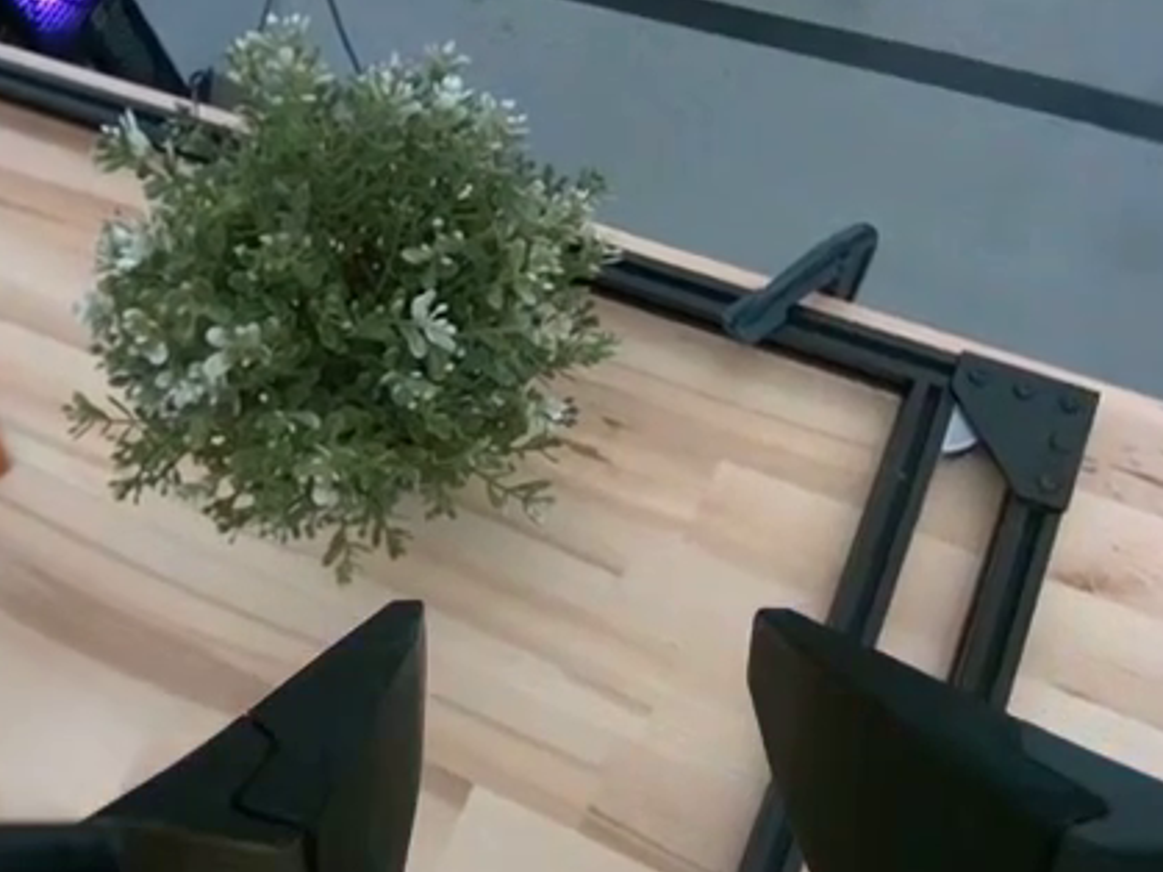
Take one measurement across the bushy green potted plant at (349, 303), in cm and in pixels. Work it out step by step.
Real size ≈ 17.7 cm
Opposite edges: (99, 254), (608, 354)
Size in pixels = √((608 - 99)² + (354 - 254)²) = 519 px
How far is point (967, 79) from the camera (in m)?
1.480
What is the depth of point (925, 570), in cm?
40.8
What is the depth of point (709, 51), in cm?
155.5
